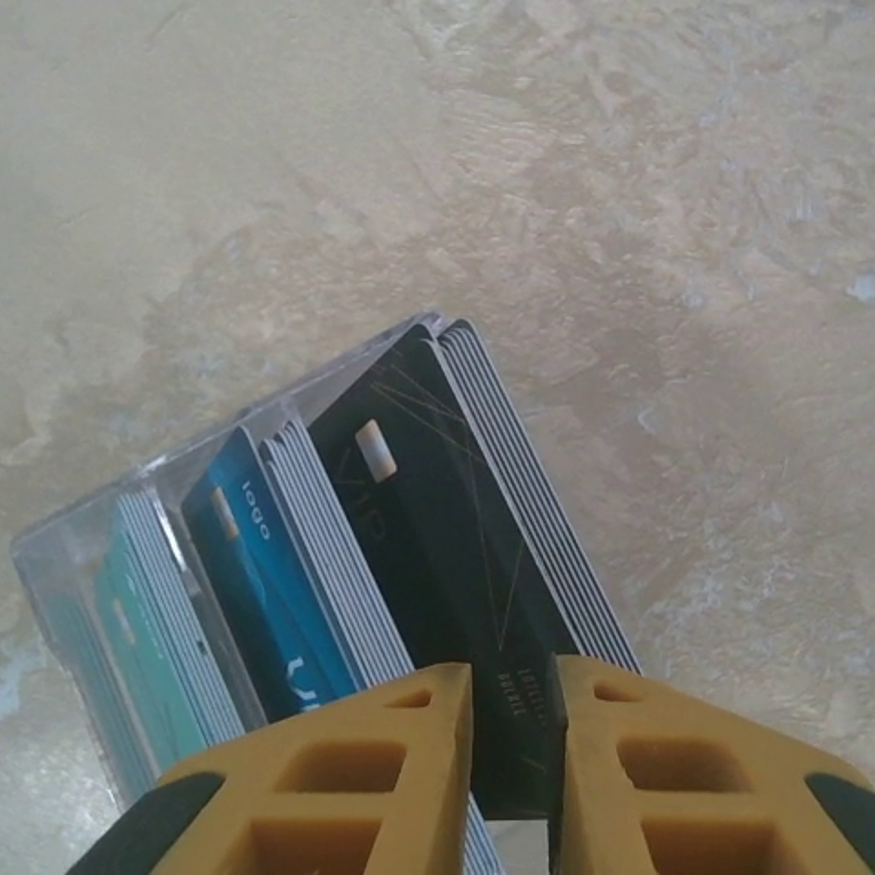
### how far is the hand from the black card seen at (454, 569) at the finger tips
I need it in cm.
2.9

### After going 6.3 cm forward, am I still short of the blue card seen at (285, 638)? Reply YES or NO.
NO

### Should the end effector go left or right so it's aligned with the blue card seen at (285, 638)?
left

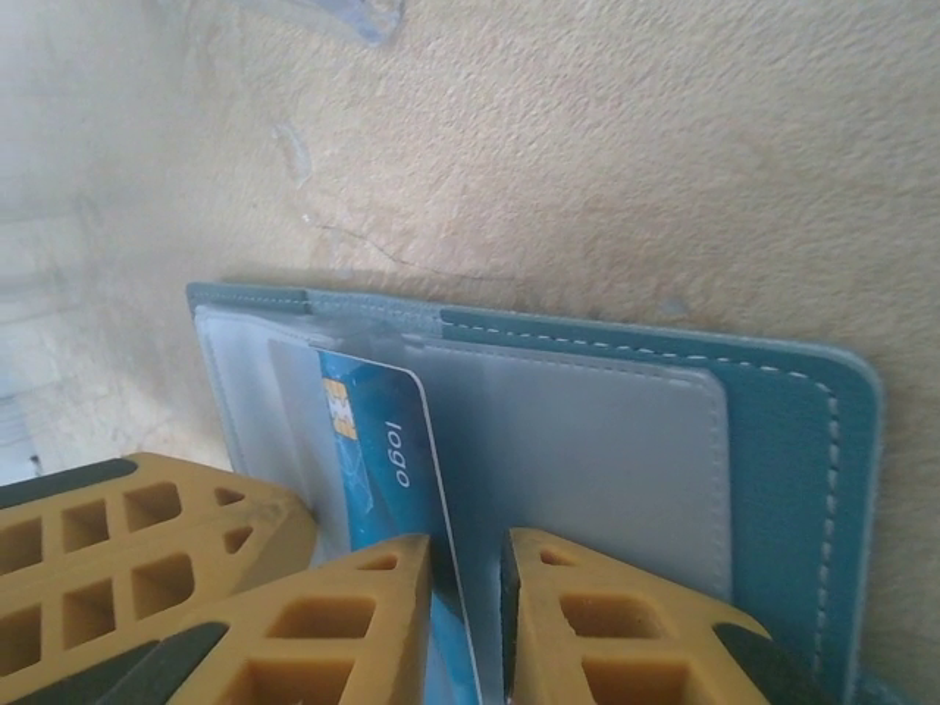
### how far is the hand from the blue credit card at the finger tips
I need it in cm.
2.9

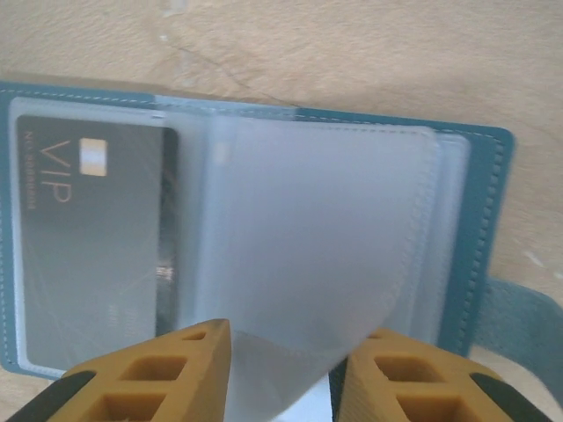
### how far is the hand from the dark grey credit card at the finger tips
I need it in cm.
6.7

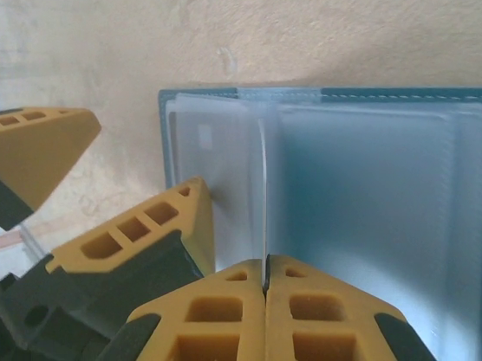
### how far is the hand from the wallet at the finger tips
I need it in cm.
4.4

